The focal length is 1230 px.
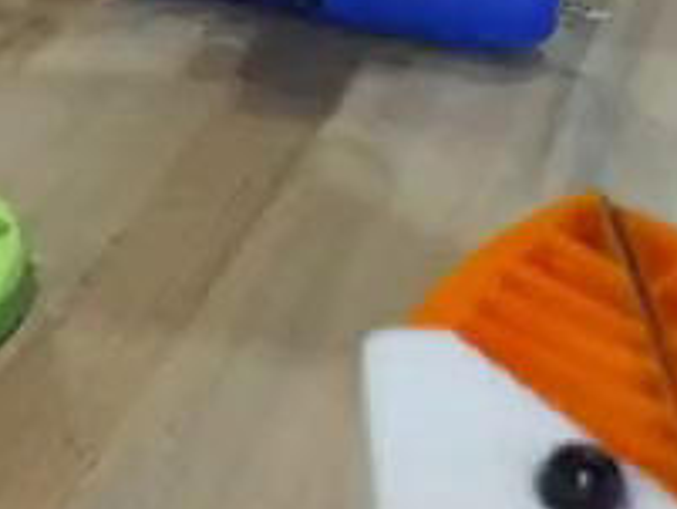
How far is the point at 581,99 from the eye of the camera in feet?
1.725

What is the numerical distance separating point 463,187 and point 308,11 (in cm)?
12.6

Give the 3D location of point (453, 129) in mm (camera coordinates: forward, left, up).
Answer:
(504, -47, 52)

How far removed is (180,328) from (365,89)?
16.4cm

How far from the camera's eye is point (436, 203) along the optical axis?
0.465 meters

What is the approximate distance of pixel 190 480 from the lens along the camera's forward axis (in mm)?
361

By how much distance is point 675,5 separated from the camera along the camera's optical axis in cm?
59.3

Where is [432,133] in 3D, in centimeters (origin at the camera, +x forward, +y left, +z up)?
(50.1, -3.9, 5.0)

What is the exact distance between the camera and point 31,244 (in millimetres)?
438

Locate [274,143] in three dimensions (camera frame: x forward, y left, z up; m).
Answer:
(0.492, 0.026, 0.045)

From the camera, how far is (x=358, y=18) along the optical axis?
1.769ft

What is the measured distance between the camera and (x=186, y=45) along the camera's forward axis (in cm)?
54.6

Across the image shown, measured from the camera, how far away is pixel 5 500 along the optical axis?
0.352 meters

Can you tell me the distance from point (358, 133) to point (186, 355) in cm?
14.2

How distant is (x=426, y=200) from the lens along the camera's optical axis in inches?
18.39
